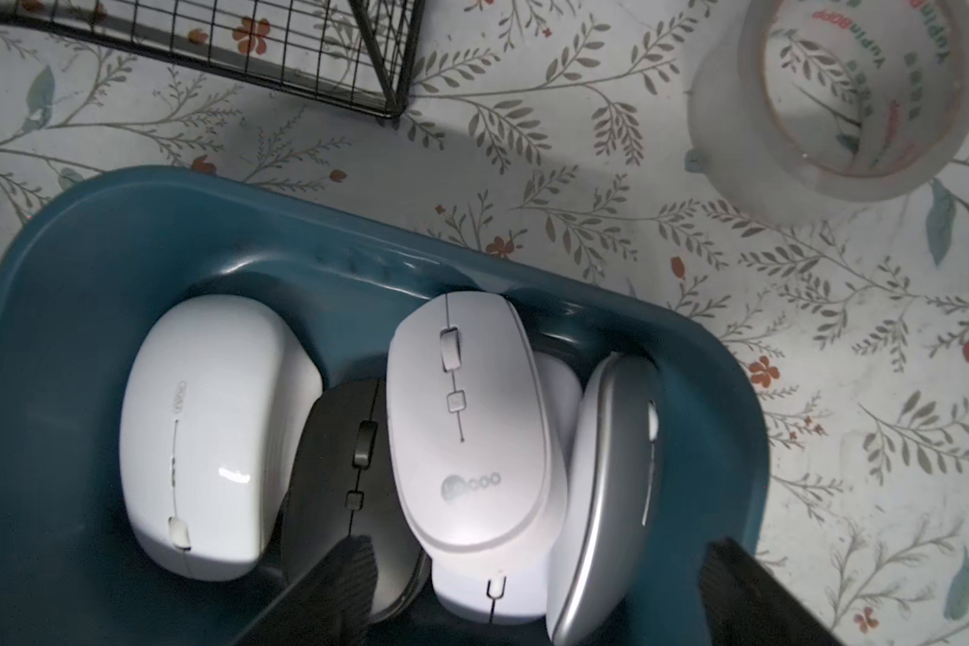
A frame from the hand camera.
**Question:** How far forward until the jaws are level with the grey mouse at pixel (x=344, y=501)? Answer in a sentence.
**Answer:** Only counting the approach direction, the grey mouse at pixel (x=344, y=501) is forward of the fingertip plane by 5.4 centimetres.

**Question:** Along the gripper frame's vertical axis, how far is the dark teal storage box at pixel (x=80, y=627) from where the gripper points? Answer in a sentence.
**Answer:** The up/down offset of the dark teal storage box at pixel (x=80, y=627) from the tool axis, in the gripper's own frame, is 6.6 centimetres down.

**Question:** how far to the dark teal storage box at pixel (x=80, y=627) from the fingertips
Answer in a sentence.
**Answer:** The distance separating the dark teal storage box at pixel (x=80, y=627) from the fingertips is 17.6 centimetres.

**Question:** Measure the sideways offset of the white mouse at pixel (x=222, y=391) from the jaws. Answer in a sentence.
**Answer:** Centering the tool tip on the white mouse at pixel (x=222, y=391) calls for a sideways translation of 12.1 centimetres to the left.

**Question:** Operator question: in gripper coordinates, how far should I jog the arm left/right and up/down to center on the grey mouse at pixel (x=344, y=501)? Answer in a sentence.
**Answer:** In the gripper frame, pointing the fingers straight at the grey mouse at pixel (x=344, y=501) calls for a shift of 7.8 centimetres to the left and 4.4 centimetres down.

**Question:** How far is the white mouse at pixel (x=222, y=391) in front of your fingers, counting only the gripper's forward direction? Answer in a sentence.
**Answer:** The along-axis distance from the fingertips to the white mouse at pixel (x=222, y=391) works out to 6.7 centimetres.

